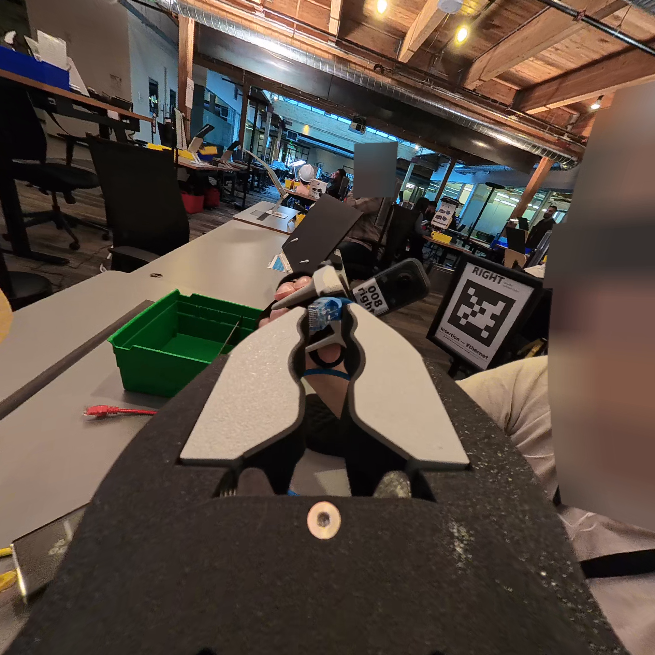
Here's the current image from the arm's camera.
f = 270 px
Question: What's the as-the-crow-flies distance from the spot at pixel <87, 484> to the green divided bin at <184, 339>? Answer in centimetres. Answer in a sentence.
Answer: The spot at pixel <87, 484> and the green divided bin at <184, 339> are 31.7 cm apart.

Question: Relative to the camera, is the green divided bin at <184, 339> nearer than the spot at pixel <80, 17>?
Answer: yes

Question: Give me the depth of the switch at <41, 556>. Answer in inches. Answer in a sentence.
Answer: Along the camera's viewing axis, the switch at <41, 556> is 9.5 in out.

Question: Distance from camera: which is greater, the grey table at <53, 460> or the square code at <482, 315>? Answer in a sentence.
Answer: Between the grey table at <53, 460> and the square code at <482, 315>, the more distant from the lens is the square code.

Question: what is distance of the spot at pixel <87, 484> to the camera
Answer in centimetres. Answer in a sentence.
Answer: The spot at pixel <87, 484> is at a depth of 32.4 cm.

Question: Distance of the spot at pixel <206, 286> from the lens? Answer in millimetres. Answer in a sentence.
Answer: Looking through the camera, the spot at pixel <206, 286> is about 911 mm away.

